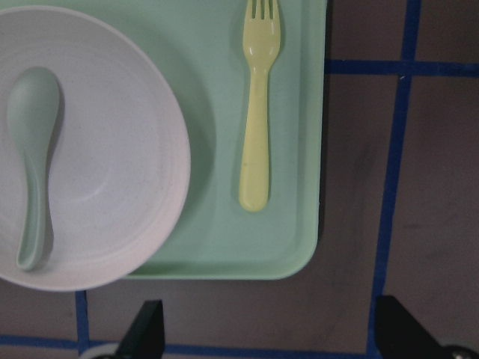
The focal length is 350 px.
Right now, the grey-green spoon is 21 cm from the gripper tips.
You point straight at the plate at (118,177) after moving 11 cm left and 5 cm up.
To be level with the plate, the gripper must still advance 11 cm.
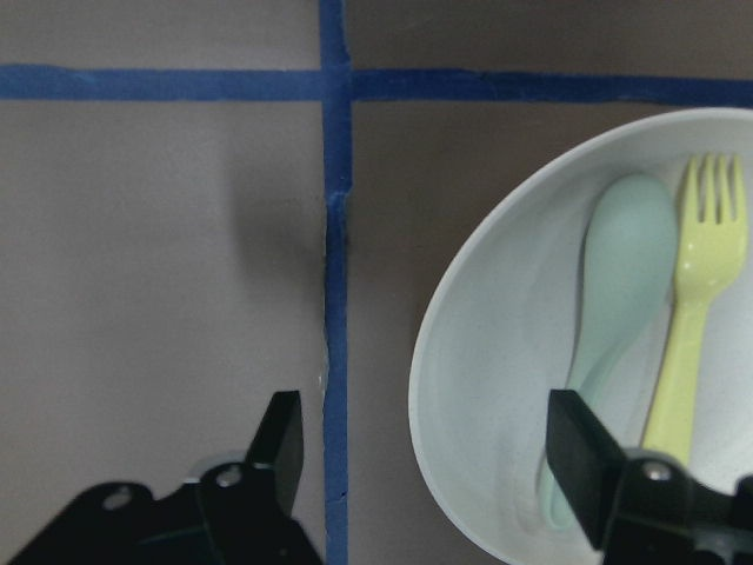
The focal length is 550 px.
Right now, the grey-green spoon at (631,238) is 10 cm from the gripper tips.
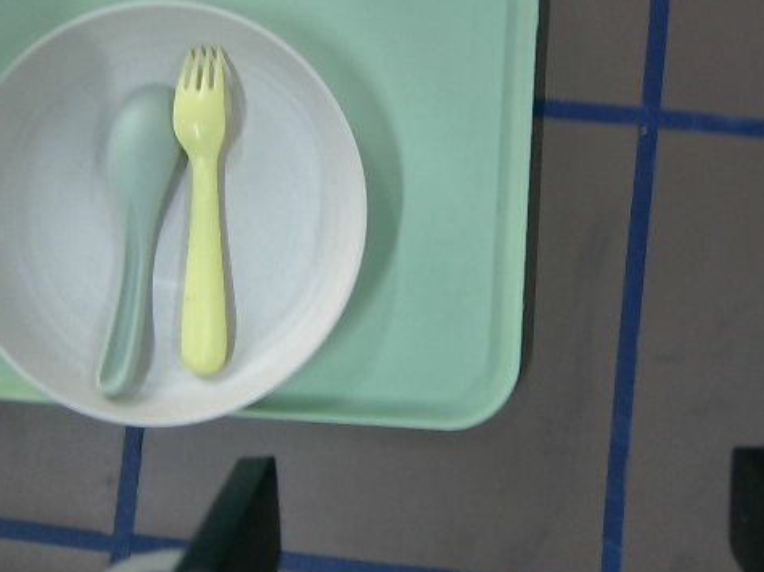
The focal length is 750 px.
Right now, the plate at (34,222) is 30 cm from the gripper tips.
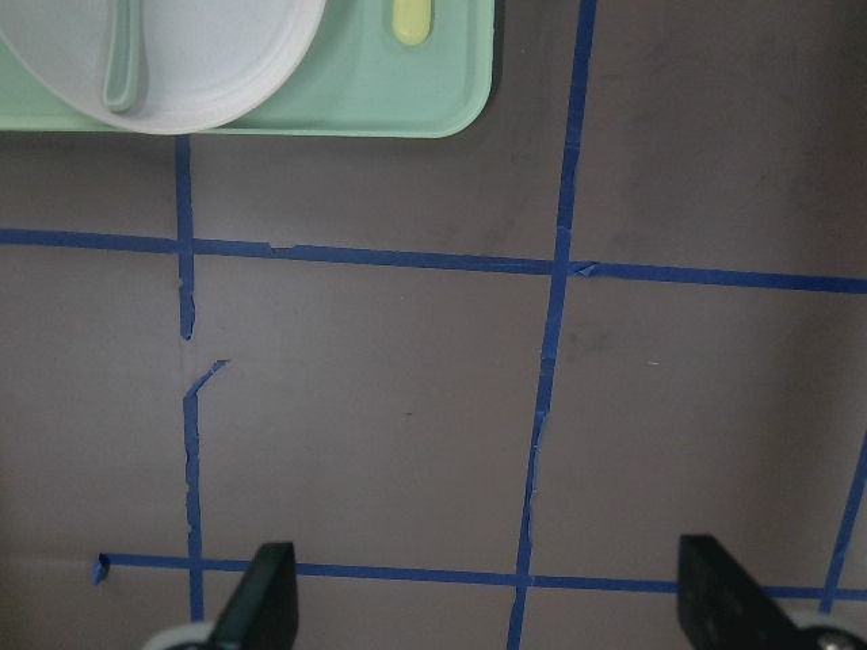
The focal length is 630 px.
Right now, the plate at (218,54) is 34 cm from the gripper tips.
